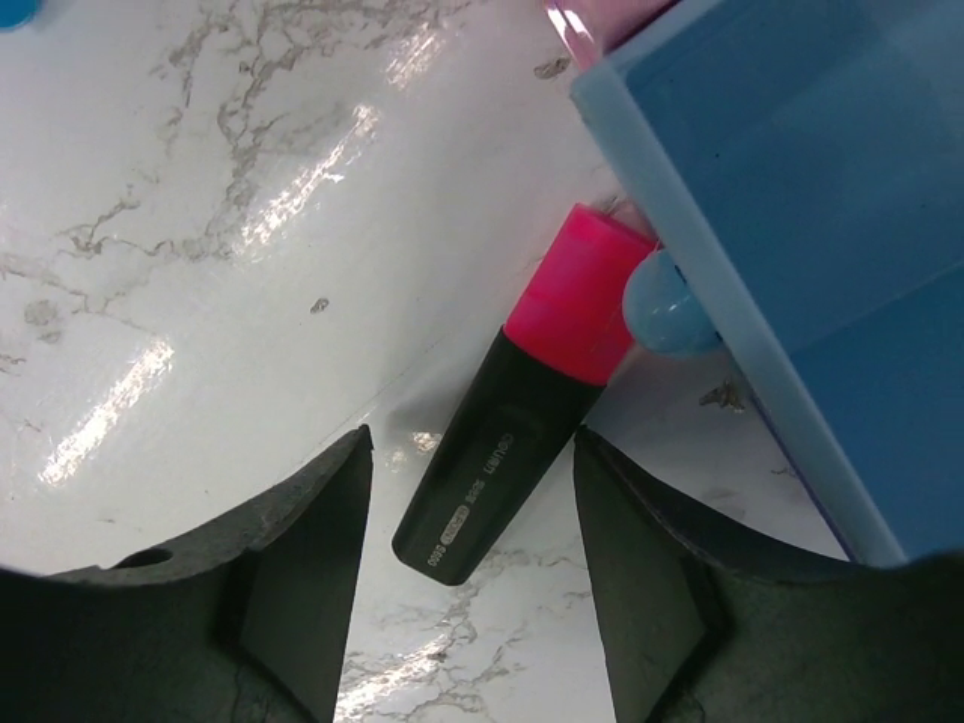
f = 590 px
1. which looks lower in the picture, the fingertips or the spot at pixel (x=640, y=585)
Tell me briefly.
The spot at pixel (x=640, y=585) is lower in the picture.
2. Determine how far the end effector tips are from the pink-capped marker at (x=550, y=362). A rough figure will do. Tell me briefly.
33 mm.
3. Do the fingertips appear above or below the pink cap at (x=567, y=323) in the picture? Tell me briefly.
In the picture, the fingertips are below the pink cap at (x=567, y=323).
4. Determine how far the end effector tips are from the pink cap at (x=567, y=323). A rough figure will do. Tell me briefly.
42 mm.
